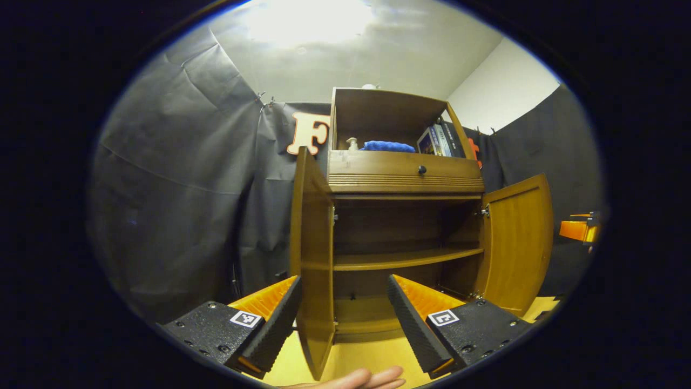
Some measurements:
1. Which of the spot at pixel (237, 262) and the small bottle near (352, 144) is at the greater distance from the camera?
The small bottle near (352, 144)
